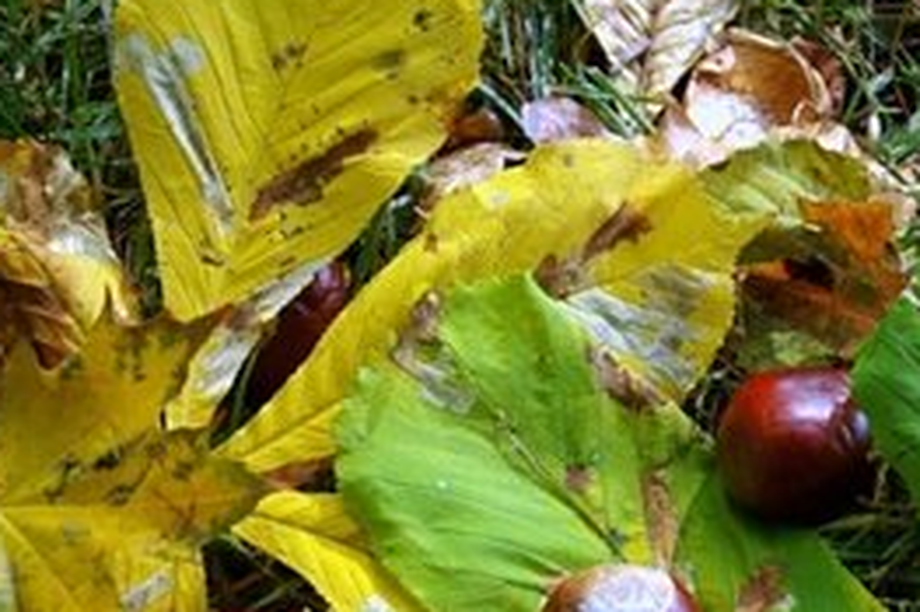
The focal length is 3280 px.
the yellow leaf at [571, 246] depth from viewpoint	63.7 centimetres.
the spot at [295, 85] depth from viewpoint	63.9 centimetres.
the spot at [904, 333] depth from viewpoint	60.0 centimetres.
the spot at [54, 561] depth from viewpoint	58.7 centimetres.
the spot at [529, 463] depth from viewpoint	60.8 centimetres.
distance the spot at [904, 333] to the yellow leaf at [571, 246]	7.4 centimetres.
